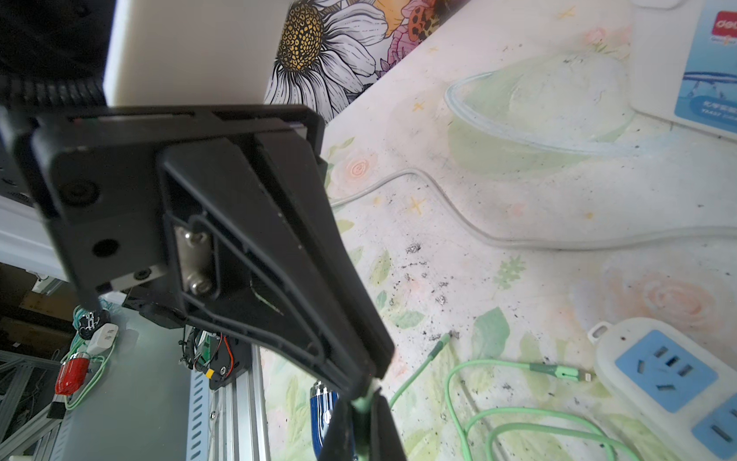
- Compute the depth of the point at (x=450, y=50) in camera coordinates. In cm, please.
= 51.6
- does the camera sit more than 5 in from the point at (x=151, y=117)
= Nope.
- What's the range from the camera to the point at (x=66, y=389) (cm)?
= 54.0
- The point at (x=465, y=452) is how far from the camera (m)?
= 0.233
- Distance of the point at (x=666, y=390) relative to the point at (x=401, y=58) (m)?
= 0.623
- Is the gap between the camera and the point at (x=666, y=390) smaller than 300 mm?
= Yep.
